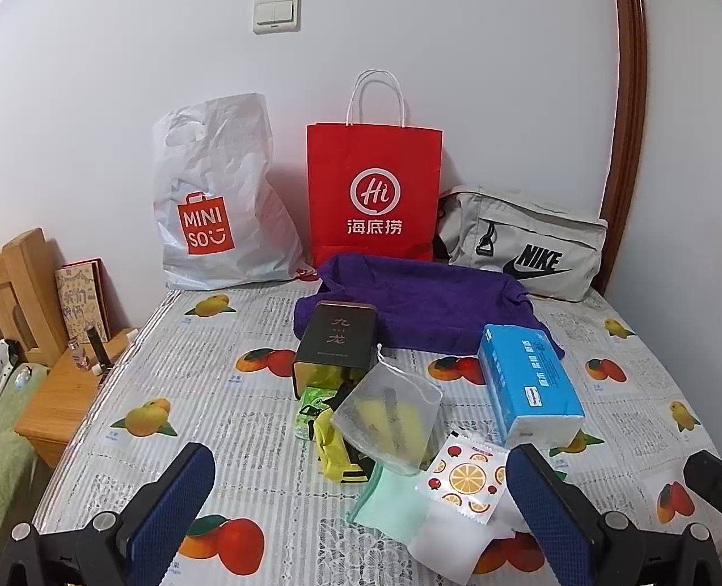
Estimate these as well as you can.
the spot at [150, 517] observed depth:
2 inches
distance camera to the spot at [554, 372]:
13 inches
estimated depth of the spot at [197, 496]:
3 inches
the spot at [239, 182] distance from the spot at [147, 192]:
13 inches
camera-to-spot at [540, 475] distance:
3 inches
